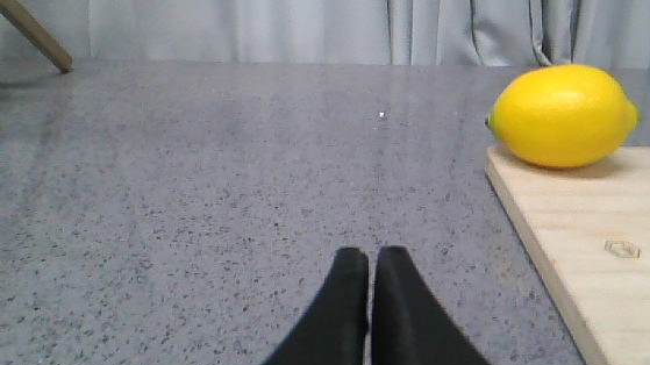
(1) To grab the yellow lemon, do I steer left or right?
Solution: right
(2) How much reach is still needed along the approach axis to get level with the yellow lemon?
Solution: 9.1 inches
